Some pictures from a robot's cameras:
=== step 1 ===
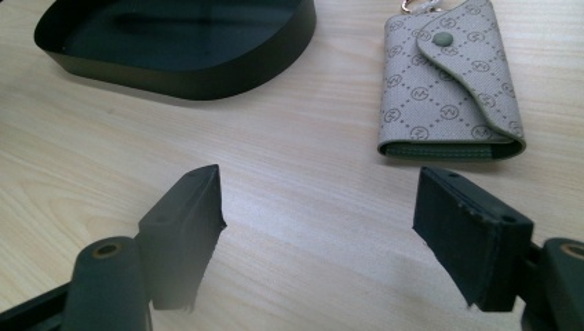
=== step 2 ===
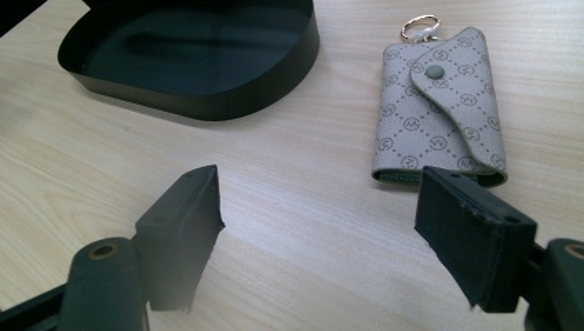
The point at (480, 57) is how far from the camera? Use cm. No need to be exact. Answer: About 18 centimeters from the camera.
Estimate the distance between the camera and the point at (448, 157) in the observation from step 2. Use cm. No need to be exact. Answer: It's roughly 15 centimeters from the lens.
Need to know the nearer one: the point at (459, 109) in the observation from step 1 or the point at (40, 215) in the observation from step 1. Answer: Pretty sure it's the point at (459, 109) in the observation from step 1.
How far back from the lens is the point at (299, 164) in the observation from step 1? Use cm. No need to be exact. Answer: 18 centimeters, roughly.
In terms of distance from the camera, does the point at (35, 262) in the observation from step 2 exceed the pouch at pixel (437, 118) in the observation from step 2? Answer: Yep
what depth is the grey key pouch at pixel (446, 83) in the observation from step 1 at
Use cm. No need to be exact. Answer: Roughly 15 centimeters.
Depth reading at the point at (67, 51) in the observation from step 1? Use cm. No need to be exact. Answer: Roughly 32 centimeters.
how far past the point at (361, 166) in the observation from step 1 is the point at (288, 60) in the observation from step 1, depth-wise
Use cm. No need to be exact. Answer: Close to 5 centimeters.
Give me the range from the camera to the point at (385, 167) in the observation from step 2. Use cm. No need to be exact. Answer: I'd say 16 centimeters.
